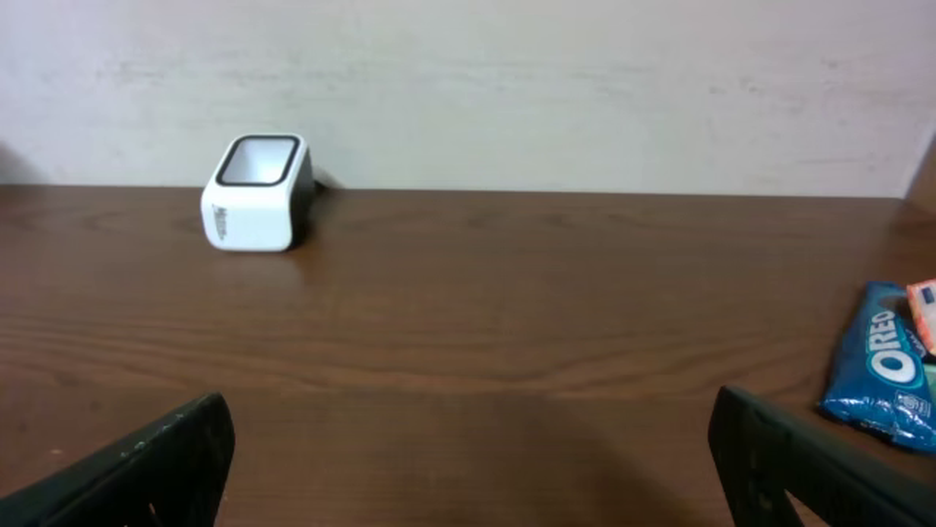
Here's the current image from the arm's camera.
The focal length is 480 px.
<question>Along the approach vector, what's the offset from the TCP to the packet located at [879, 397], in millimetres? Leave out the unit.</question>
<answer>156</answer>
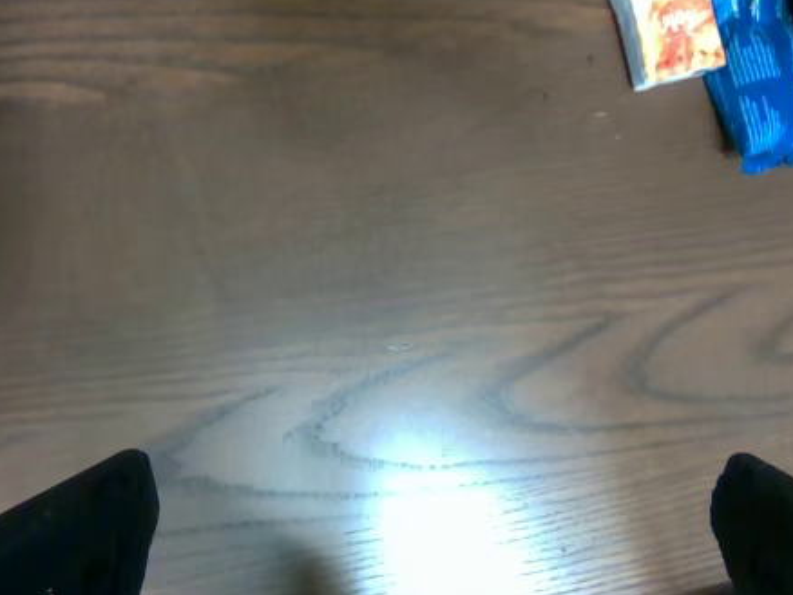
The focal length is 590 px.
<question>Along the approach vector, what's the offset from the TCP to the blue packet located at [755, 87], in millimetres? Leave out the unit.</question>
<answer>298</answer>
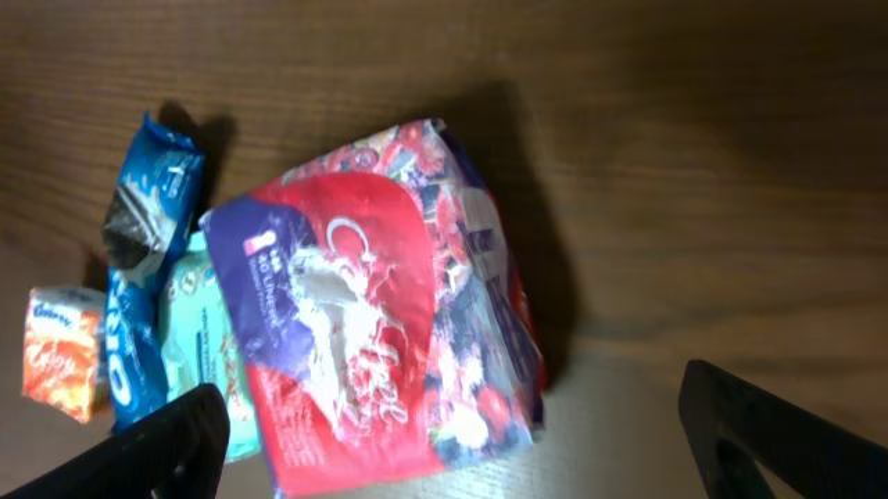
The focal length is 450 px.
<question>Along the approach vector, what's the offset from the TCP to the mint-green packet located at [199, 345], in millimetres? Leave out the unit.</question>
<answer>114</answer>
